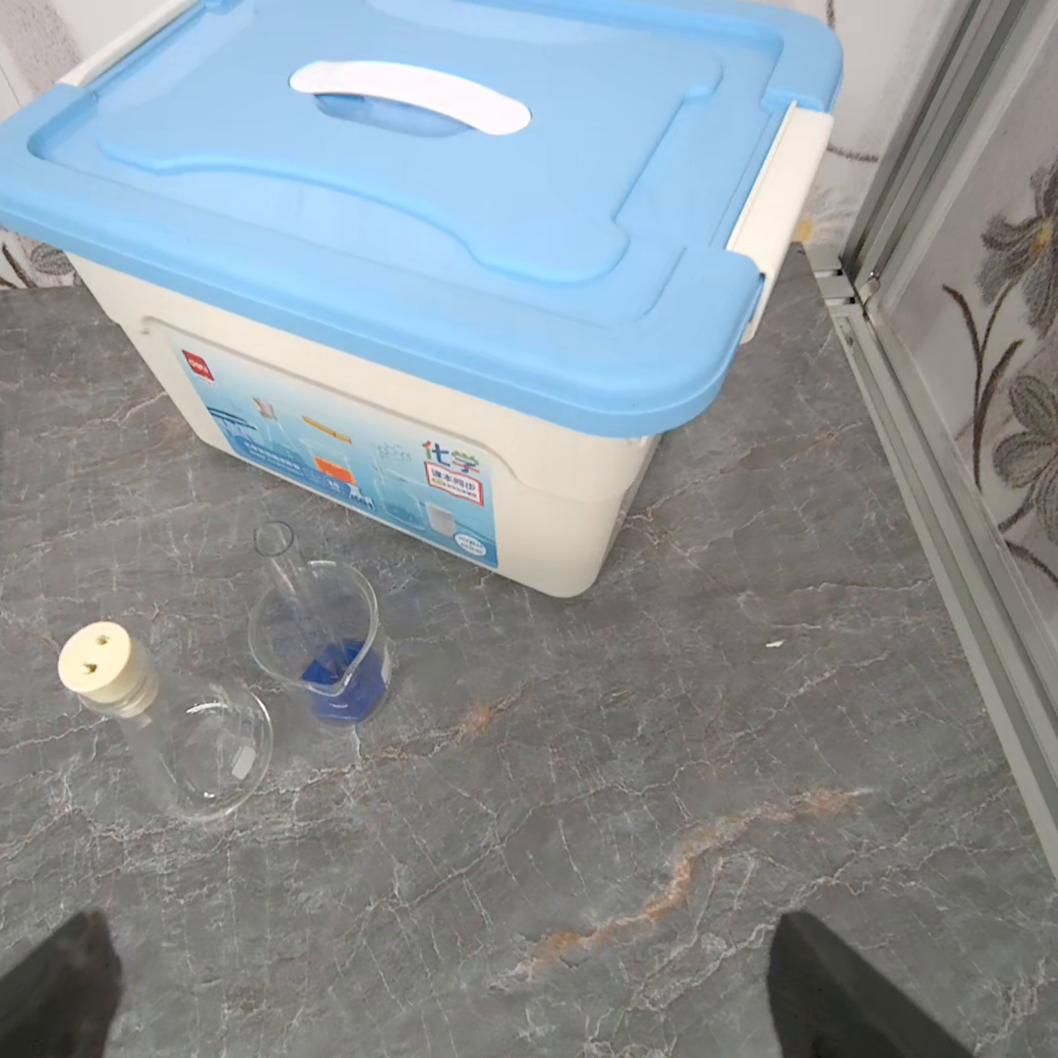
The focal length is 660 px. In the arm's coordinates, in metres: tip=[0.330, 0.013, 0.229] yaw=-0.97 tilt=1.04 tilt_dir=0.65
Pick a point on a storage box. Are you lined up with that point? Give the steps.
Storage box: at (424, 231)
Spot straight below the gripper: (485, 1009)
Error right in the picture ≈ -0.010 m
Error up in the picture ≈ 0.222 m
Picture right, in the arm's axes = (cos(yaw), sin(yaw)) = (cos(-0.97), sin(-0.97)) = (0.565, -0.825)
Picture up, in the arm's axes = (-sin(yaw), cos(yaw)) = (0.825, 0.565)
Move = error right × picture right + error up × picture up = -0.010 × (0.565, -0.825) + 0.222 × (0.825, 0.565) = (0.177, 0.134) m
New position = tip + move = (0.330, 0.013) + (0.177, 0.134) = (0.507, 0.147) m
Distance to move = √(0.177² + 0.134²) = 0.222 m
Lined up (within 0.02 m)? 0.222 ≥ 0.02, so no
